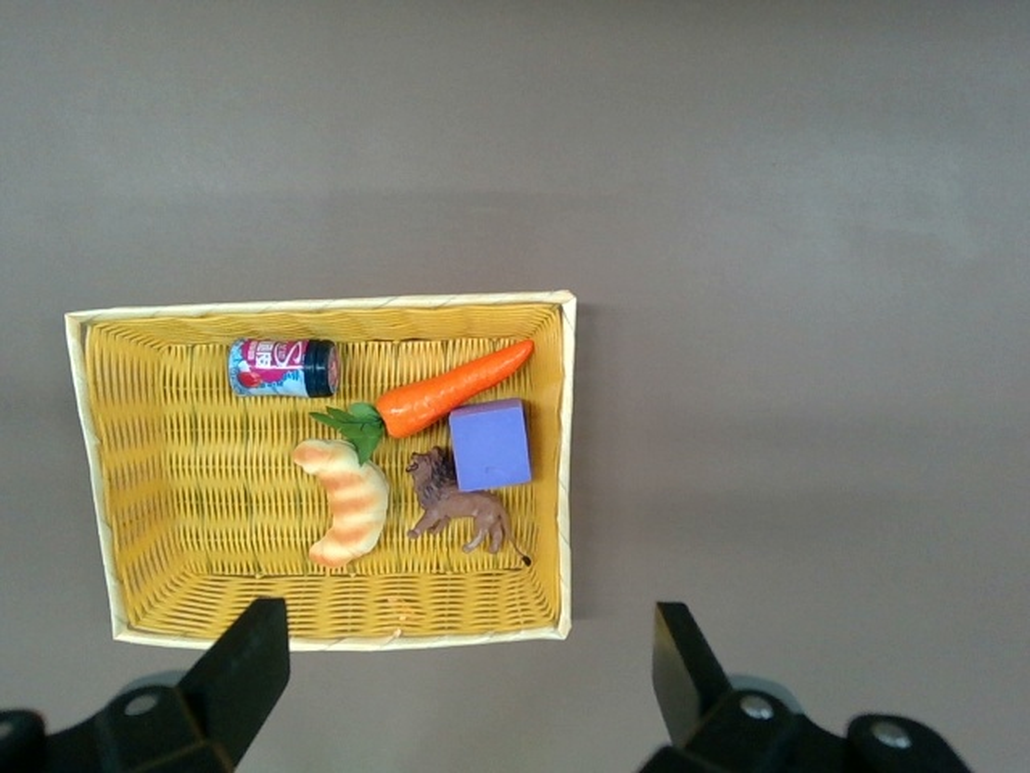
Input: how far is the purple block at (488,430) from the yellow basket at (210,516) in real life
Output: 28.0 cm
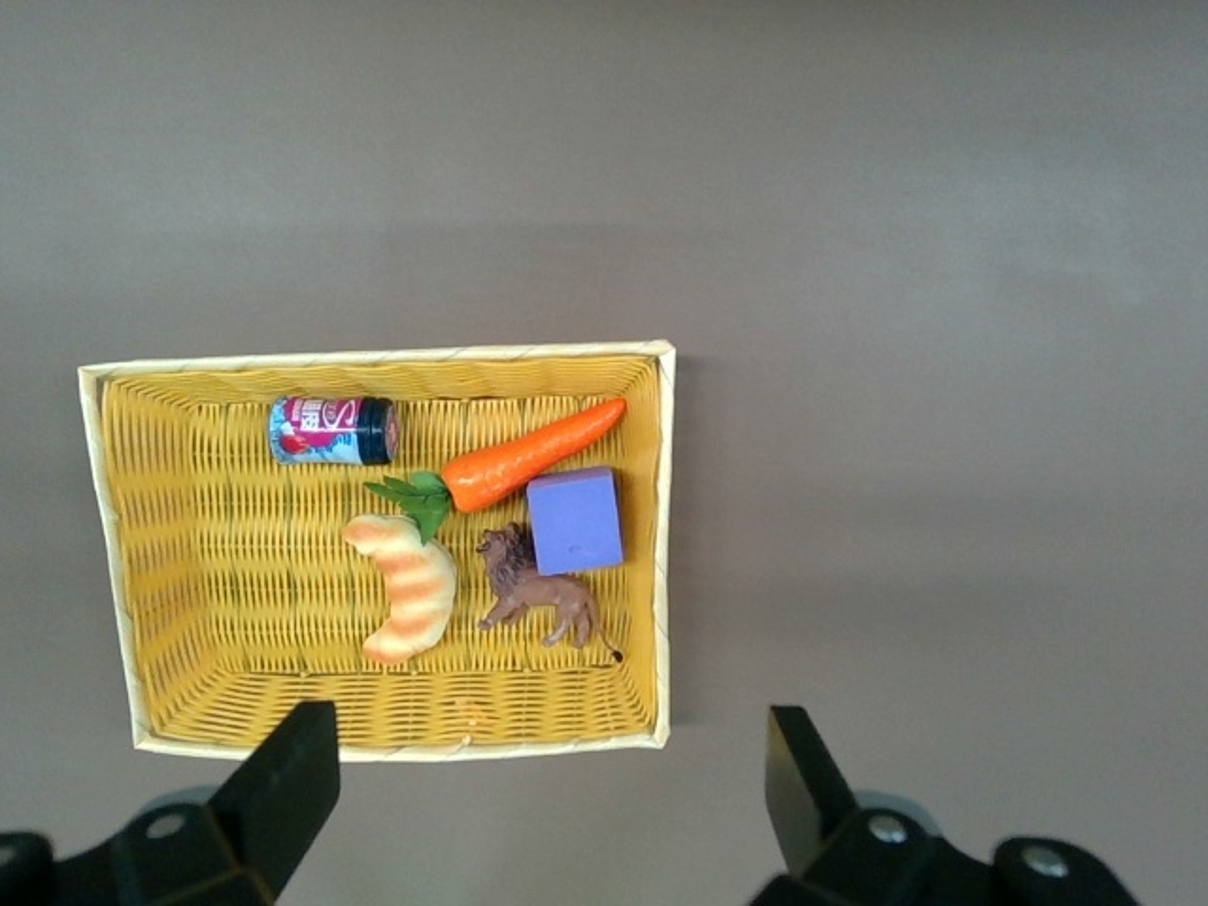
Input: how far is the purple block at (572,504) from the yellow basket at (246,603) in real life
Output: 27.9 cm
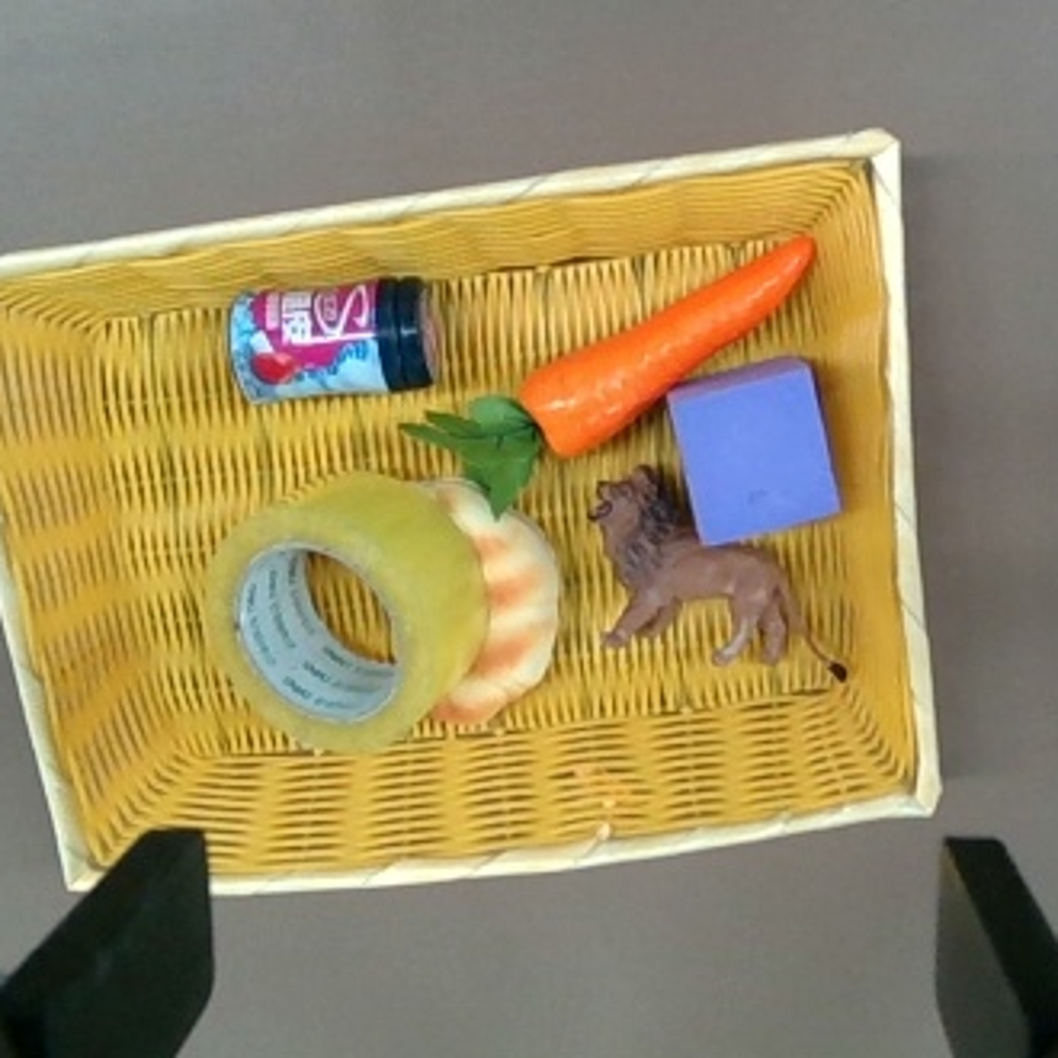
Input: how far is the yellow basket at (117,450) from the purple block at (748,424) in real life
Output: 29.0 cm
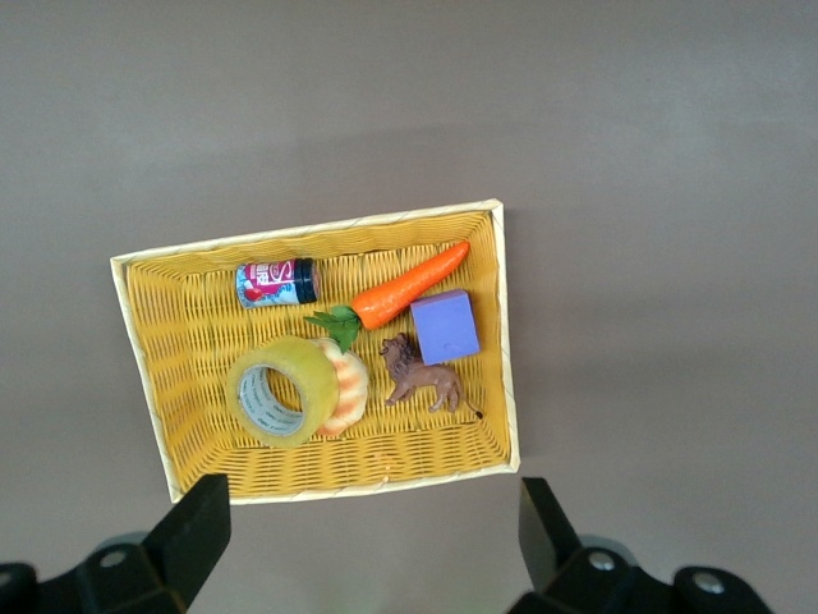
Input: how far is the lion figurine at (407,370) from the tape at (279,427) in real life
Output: 15.2 cm
